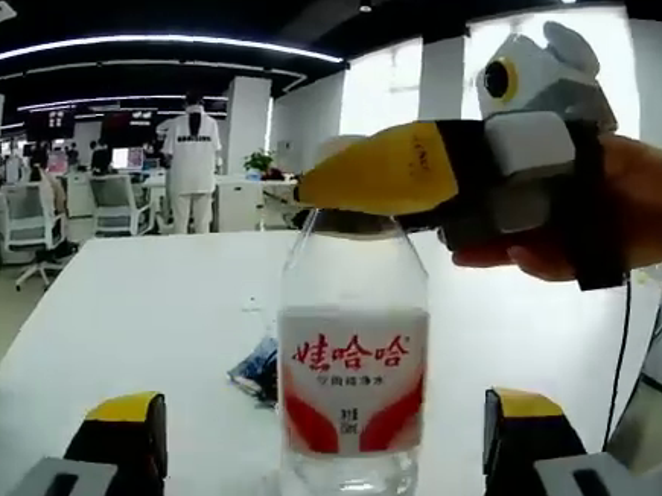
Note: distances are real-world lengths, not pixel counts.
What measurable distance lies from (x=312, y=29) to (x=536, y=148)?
175.33 inches

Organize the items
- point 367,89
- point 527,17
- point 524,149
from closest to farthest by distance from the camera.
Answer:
point 524,149, point 527,17, point 367,89

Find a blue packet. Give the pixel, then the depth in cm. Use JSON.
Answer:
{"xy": [256, 370], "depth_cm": 38.6}

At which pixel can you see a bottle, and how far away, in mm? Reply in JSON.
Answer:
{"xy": [350, 387], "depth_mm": 91}

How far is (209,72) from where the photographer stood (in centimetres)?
513.9

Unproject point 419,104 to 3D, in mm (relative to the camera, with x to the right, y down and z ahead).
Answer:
(1016, -1649, 3329)

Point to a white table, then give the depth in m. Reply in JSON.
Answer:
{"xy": [133, 333], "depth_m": 0.442}

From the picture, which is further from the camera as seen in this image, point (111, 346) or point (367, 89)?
point (367, 89)

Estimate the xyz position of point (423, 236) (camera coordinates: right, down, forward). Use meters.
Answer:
(0.410, -0.051, 1.380)

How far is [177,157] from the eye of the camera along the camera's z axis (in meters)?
2.467

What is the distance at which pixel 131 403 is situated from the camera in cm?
8.1

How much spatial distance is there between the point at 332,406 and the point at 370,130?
457.5 cm

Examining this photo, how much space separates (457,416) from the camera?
13.51 inches

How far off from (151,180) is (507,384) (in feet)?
10.964

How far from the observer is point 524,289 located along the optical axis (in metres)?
0.818

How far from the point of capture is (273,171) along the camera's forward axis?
376.9cm

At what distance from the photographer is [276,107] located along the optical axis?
6821 millimetres

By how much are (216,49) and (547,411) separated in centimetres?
549.6

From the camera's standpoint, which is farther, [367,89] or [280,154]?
[280,154]

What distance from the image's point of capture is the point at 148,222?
2622 mm
